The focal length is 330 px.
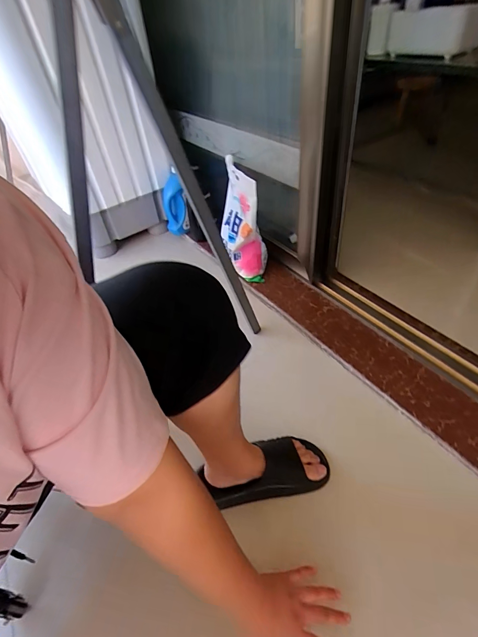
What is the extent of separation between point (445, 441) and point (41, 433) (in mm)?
699

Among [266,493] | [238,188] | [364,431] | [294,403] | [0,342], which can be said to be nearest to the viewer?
[0,342]

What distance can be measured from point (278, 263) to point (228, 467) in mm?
693

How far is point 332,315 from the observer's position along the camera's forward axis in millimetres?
911

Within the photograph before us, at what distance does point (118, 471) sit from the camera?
0.886 ft

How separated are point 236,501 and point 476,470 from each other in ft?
1.467

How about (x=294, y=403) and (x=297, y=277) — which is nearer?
(x=294, y=403)

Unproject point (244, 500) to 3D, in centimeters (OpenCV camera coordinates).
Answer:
(1.0, 33.9, 61.2)

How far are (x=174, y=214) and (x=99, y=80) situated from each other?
0.461m

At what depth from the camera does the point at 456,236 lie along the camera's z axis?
48.53 inches

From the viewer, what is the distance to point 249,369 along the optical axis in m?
0.844

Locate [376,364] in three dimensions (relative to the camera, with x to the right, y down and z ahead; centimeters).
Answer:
(32.6, 11.0, 78.2)

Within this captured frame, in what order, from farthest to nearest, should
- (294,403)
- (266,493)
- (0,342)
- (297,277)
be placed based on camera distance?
(297,277) → (294,403) → (266,493) → (0,342)

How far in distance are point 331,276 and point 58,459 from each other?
0.915 m

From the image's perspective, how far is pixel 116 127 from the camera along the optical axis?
1091 mm

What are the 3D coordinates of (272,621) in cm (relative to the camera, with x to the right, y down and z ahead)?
(4.2, 37.4, 40.6)

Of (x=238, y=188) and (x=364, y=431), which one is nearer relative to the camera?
(x=364, y=431)

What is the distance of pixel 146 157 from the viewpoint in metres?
1.166

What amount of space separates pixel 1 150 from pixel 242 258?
24.88 inches

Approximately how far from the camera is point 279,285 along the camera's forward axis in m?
1.015

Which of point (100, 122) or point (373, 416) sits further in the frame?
point (100, 122)

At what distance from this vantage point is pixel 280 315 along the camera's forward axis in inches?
37.58

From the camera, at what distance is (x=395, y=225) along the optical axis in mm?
1353
